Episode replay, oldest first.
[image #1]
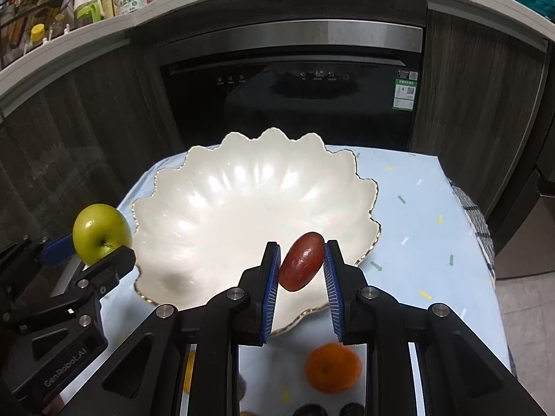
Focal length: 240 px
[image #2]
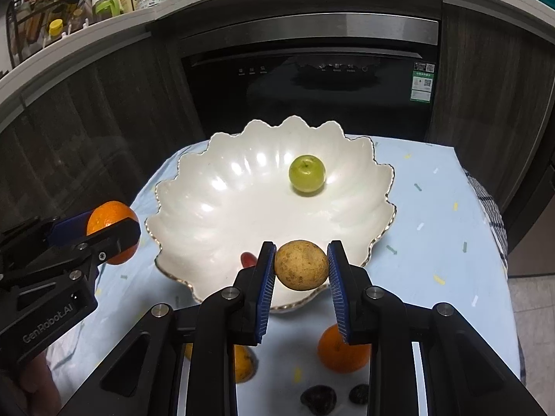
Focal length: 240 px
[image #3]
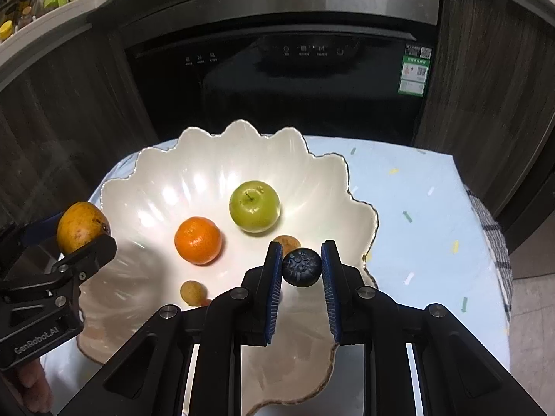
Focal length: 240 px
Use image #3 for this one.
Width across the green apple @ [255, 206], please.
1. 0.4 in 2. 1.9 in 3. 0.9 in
2. 1.9 in
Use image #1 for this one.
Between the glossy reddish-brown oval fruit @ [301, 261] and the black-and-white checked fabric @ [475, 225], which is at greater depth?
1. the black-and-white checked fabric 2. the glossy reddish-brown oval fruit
1. the black-and-white checked fabric
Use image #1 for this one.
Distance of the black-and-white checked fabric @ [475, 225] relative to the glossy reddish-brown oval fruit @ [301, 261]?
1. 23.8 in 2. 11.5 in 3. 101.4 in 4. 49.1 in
2. 11.5 in
